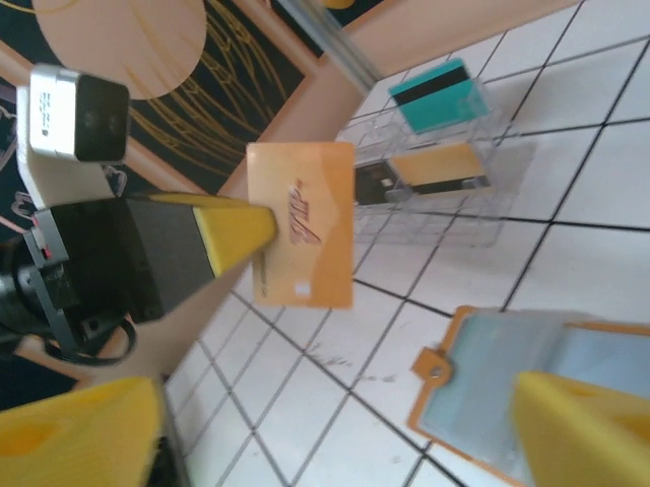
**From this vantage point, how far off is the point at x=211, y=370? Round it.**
By my estimate, the point at x=211, y=370 is 60 centimeters from the camera.

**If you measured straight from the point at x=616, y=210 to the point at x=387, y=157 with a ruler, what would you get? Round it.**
The distance of the point at x=616, y=210 from the point at x=387, y=157 is about 20 centimeters.

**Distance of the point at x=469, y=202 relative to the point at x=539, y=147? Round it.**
Taking depth into account, the point at x=539, y=147 and the point at x=469, y=202 are 8 centimeters apart.

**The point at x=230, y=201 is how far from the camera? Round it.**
The point at x=230, y=201 is at a depth of 21 centimeters.

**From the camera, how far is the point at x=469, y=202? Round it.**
Seen from the camera, the point at x=469, y=202 lies at a depth of 39 centimeters.

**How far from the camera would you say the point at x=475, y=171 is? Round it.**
Relative to the camera, the point at x=475, y=171 sits at a depth of 34 centimeters.

